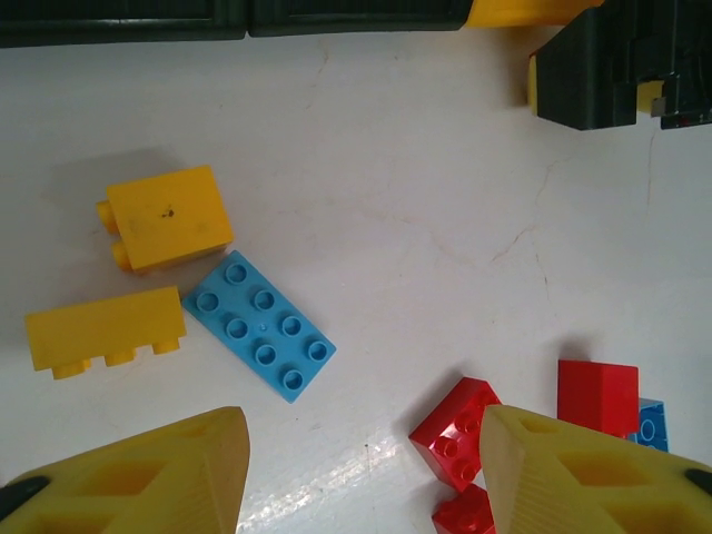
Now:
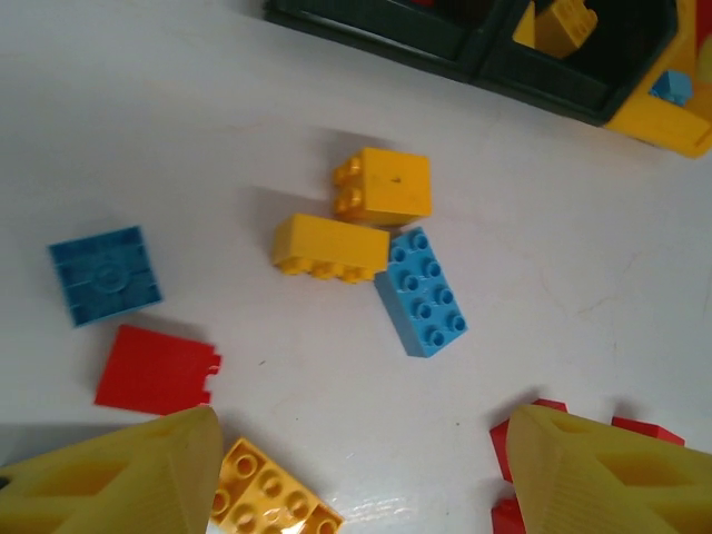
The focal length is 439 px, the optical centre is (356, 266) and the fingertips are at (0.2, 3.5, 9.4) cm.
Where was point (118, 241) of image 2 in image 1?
out of view
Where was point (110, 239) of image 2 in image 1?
out of view
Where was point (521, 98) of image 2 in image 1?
[338, 30]
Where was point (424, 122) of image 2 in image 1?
[220, 103]
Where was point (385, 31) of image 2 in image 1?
[96, 13]
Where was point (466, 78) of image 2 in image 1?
[239, 32]
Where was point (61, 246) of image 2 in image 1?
out of view
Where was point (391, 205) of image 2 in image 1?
[170, 249]
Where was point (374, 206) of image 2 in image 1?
[144, 260]
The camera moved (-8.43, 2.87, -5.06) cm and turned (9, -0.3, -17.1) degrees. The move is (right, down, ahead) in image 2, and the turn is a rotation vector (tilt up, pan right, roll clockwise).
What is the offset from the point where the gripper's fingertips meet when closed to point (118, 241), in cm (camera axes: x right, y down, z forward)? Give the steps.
Same point in image 1: out of view, so can't triangulate
Estimated depth: about 17.0 cm
Right of the camera = (x - centre x) * depth / focal length = (118 - 356) * 17.0 / 439 = -9.2 cm
Down from the camera = (y - centre y) * depth / focal length = (241 - 266) * 17.0 / 439 = -1.0 cm
Offset = (right, down, depth) - fingertips = (-9.2, -1.0, 17.0) - (0.2, 3.5, 9.4) = (-9.4, -4.5, 7.6) cm
Between the fingers? no
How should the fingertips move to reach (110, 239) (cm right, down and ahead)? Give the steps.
Same point in image 1: out of view, so can't triangulate
Estimated depth: about 16.9 cm
Right of the camera = (x - centre x) * depth / focal length = (110 - 356) * 16.9 / 439 = -9.5 cm
Down from the camera = (y - centre y) * depth / focal length = (239 - 266) * 16.9 / 439 = -1.0 cm
Offset = (right, down, depth) - fingertips = (-9.5, -1.0, 16.9) - (0.2, 3.5, 9.4) = (-9.7, -4.5, 7.5) cm
Between the fingers? no
